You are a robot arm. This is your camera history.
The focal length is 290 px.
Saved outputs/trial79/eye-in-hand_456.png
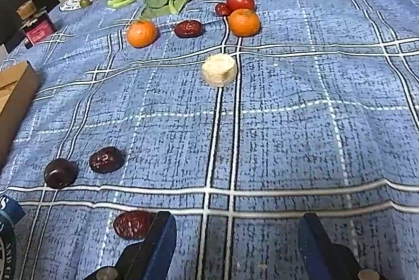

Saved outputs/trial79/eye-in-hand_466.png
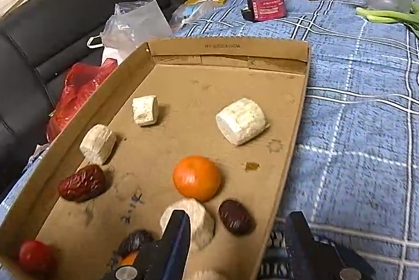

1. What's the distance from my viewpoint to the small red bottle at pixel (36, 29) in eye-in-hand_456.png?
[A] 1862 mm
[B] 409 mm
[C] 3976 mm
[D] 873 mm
[B] 409 mm
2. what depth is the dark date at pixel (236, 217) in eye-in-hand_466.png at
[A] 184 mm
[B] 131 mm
[A] 184 mm
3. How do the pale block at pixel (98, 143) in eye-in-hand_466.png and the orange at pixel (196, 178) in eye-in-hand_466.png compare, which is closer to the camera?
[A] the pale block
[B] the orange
[B] the orange
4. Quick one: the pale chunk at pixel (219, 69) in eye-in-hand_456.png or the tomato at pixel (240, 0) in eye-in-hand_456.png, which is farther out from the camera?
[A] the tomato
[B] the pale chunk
[A] the tomato
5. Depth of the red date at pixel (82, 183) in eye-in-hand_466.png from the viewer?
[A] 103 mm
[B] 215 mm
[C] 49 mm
[B] 215 mm
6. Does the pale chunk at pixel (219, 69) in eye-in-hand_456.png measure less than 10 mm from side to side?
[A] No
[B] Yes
[A] No
